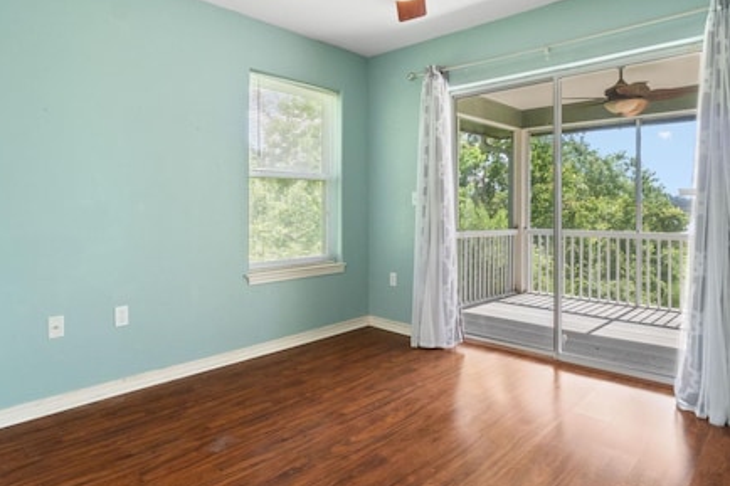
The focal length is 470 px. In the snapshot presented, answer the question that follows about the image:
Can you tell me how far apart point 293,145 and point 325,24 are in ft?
3.19

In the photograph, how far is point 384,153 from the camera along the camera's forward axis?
4.23 m

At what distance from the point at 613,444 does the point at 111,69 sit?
3.36 meters

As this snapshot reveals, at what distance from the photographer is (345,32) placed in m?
3.66

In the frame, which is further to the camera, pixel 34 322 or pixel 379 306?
pixel 379 306

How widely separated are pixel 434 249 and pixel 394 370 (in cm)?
101

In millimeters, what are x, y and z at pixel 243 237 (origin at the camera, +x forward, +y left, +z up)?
(3482, 884, 48)

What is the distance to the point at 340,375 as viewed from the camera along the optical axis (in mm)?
3172

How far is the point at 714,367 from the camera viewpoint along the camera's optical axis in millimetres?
2392

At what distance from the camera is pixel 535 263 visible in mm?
5215

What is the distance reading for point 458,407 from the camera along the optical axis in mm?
2658

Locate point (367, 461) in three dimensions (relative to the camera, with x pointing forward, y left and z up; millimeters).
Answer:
(2135, -18, -954)

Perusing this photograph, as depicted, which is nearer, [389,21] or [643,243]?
[389,21]

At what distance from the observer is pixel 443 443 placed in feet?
7.47

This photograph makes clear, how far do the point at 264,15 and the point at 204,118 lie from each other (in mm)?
905

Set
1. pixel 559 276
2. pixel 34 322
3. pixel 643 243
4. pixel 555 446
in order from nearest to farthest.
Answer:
1. pixel 555 446
2. pixel 34 322
3. pixel 559 276
4. pixel 643 243

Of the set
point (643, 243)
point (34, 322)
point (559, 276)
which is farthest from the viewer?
point (643, 243)

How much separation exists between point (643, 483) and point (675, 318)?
2638 millimetres

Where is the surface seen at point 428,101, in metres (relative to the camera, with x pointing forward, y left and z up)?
(3.72, -0.52, 1.16)

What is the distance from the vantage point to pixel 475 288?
5063 millimetres

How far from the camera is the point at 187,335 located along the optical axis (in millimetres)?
3231

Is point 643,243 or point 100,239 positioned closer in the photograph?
point 100,239

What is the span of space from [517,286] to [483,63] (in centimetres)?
284
